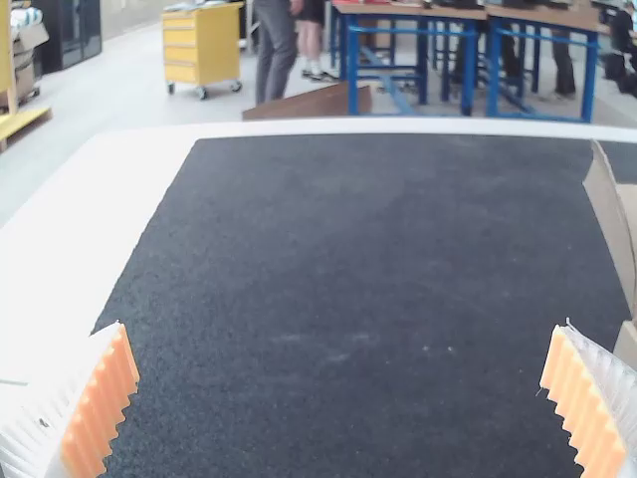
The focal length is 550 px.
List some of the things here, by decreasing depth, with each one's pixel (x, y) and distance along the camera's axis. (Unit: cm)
1. black cabinet: [73, 27], 606.6 cm
2. yellow drawer cabinet: [201, 49], 489.8 cm
3. cardboard box: [329, 101], 326.1 cm
4. blue metal workbench: [525, 24], 310.4 cm
5. brown cardboard sheet: [600, 184], 34.3 cm

